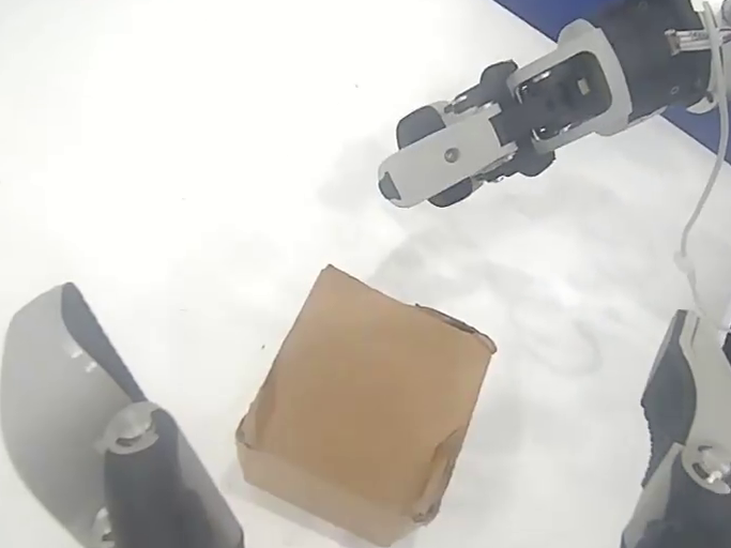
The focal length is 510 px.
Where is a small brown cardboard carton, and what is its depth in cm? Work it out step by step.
Pixel: (358, 420)
Opposite edges: (274, 363), (458, 453)
Size in pixels = sqrt((458 - 274)**2 + (453 - 363)**2) = 205 px
Physical size ~ 7.8 cm
Depth = focal length * physical size / size in pixels = 510 * 7.8 / 205 = 19.4 cm
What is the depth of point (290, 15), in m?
0.434
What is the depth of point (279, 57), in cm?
40.5
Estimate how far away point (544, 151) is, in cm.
22.0
